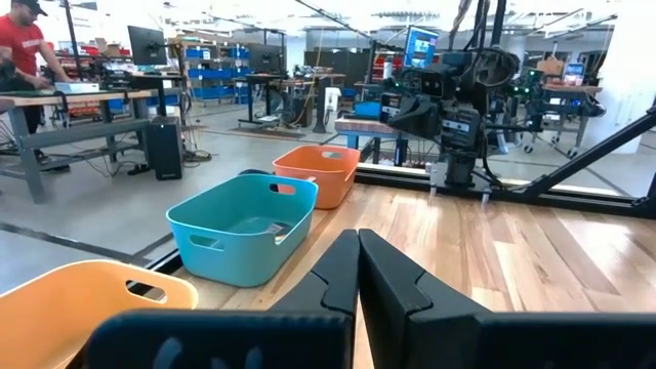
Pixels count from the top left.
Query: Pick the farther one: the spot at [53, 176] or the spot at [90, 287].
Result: spot at [53, 176]
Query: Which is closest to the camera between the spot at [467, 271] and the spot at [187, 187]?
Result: spot at [467, 271]
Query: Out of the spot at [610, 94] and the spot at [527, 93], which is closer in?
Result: spot at [527, 93]
